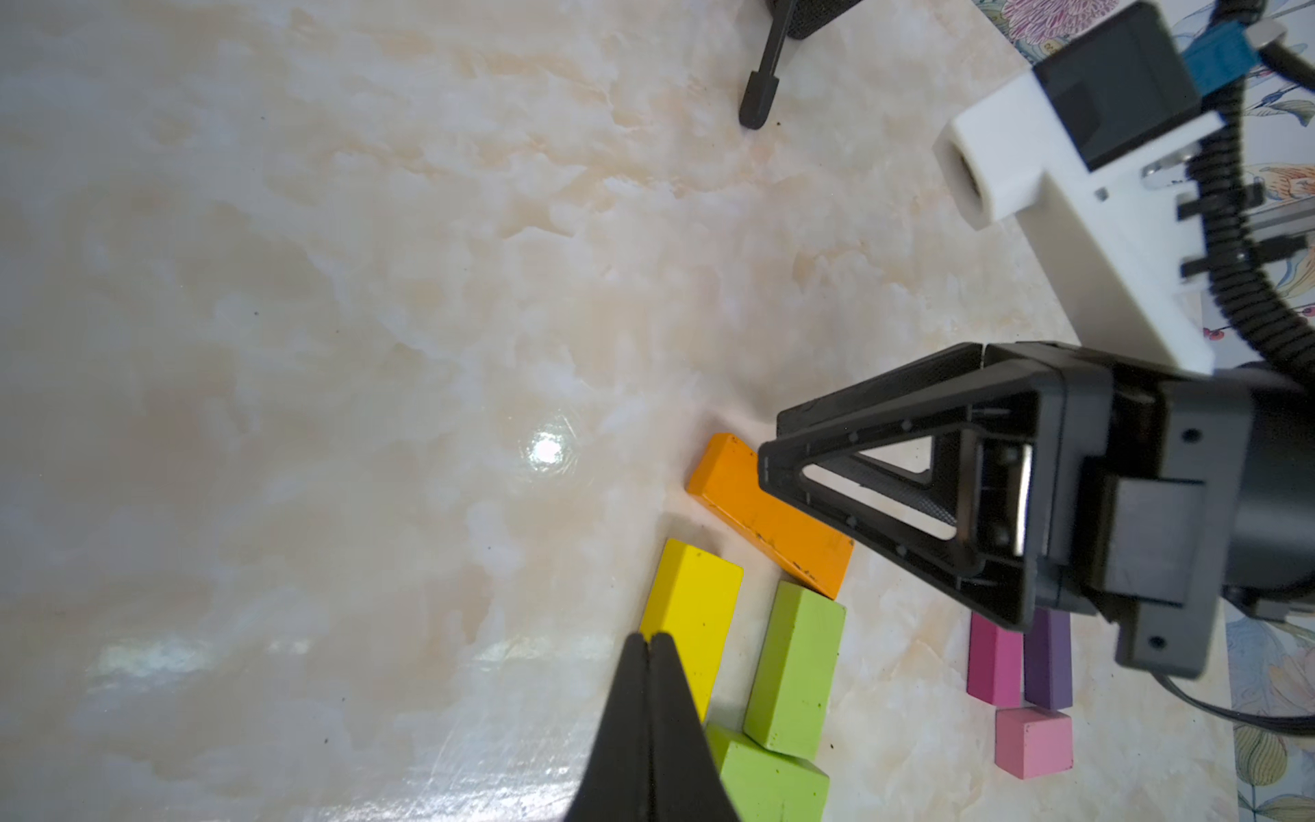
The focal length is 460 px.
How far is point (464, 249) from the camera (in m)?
0.16
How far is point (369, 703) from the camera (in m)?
0.13
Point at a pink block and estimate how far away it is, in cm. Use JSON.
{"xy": [1034, 731], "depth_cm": 27.0}
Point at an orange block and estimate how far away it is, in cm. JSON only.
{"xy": [810, 549], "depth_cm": 20.1}
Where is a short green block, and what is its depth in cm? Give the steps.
Position in the image: (801, 646)
Edge pixels: (759, 661), (832, 678)
Size in the image = √((832 − 759)² + (678 − 661)²) = 75 px
Real size ≈ 3.3 cm
Depth = focal length × real size / size in the image = 460 × 3.3 / 75 = 20.2 cm
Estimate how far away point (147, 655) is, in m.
0.11
